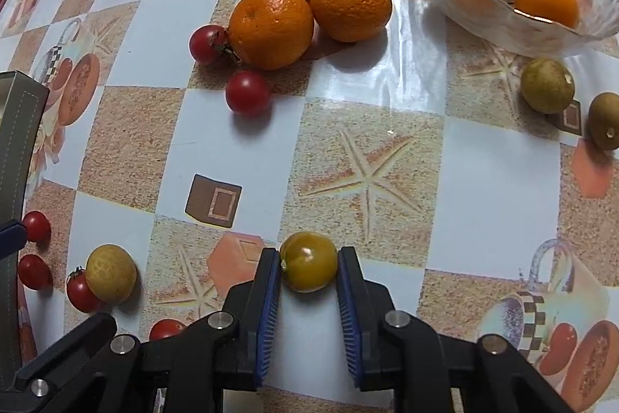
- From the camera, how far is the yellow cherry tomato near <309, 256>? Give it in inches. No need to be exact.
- 4 in
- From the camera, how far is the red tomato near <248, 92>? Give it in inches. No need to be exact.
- 5 in
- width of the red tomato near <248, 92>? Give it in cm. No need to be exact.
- 2 cm
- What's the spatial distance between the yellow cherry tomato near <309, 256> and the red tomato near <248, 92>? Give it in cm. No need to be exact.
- 7 cm
